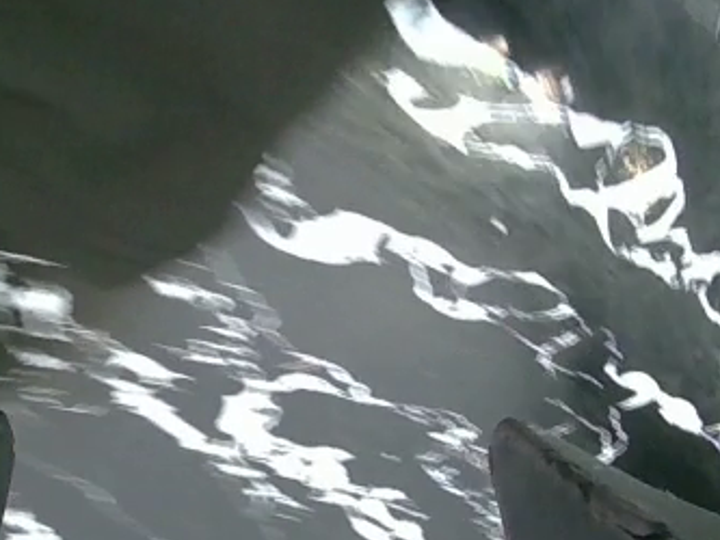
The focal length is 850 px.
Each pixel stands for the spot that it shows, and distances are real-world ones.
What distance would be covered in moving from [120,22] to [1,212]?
0.078m

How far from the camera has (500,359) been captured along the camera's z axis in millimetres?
257

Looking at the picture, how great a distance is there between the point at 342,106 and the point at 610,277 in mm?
86

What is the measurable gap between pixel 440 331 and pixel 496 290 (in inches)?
0.86

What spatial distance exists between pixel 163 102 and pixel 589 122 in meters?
0.108

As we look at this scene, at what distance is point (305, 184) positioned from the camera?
232mm

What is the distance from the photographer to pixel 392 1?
0.202 metres

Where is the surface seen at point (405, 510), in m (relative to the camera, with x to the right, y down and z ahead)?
(0.016, 0.087, 0.302)

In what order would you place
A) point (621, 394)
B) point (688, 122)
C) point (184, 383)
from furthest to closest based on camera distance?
point (184, 383) > point (621, 394) > point (688, 122)

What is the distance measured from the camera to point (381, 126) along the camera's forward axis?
8.66 inches

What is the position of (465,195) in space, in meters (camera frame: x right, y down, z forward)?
(0.027, -0.019, 0.228)

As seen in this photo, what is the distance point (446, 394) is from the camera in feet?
0.879

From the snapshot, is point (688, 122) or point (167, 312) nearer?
point (688, 122)

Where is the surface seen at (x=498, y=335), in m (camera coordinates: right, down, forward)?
(0.040, 0.020, 0.253)

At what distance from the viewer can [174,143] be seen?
230mm

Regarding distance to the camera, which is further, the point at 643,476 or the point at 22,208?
the point at 643,476

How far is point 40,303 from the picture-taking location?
0.270 metres

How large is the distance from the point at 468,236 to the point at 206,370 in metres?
0.100

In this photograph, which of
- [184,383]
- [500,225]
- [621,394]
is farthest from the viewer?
[184,383]

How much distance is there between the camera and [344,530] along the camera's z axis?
313mm

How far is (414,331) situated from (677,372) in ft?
0.248

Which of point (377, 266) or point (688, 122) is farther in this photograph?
point (377, 266)

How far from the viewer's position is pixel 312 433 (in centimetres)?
28.6
